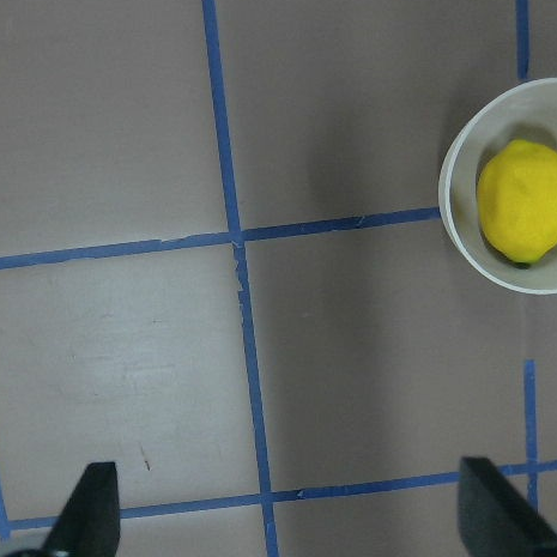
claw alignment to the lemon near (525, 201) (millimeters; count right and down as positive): [191, -80]
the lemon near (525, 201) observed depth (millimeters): 403
